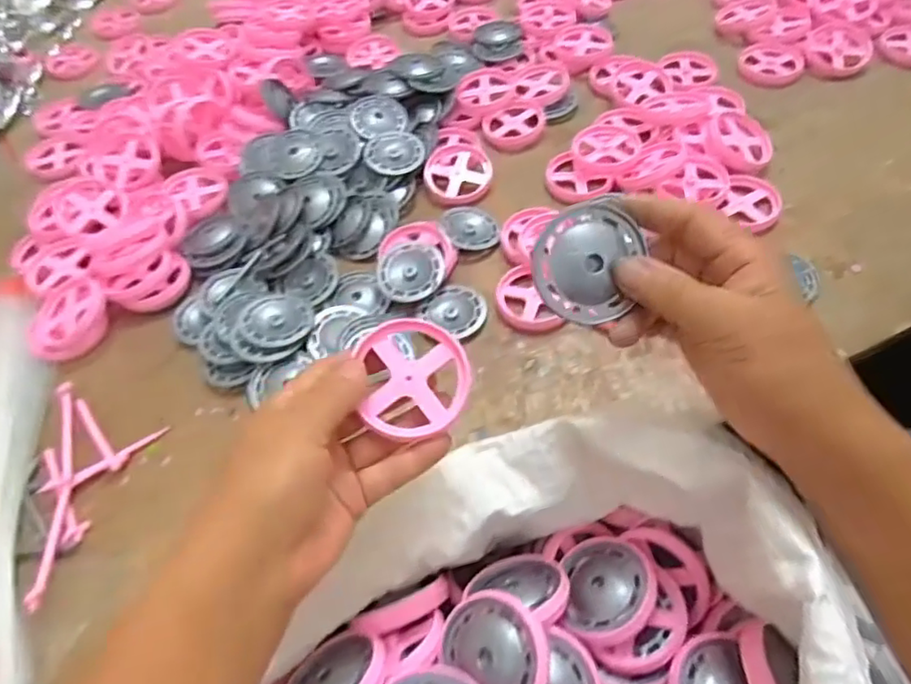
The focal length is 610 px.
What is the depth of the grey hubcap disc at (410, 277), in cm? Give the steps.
Edge pixels: (375, 272), (446, 272)
Physical span ≈ 5.9 cm
Apparent span = 446 - 375 = 71 px
Depth = focal length * physical span / apparent span = 610 * 5.9 / 71 = 50.7 cm
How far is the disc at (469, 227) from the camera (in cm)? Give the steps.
Edge pixels: (441, 226), (498, 226)
Physical span ≈ 5.2 cm
Apparent span = 498 - 441 = 57 px
Depth = focal length * physical span / apparent span = 610 * 5.2 / 57 = 55.6 cm
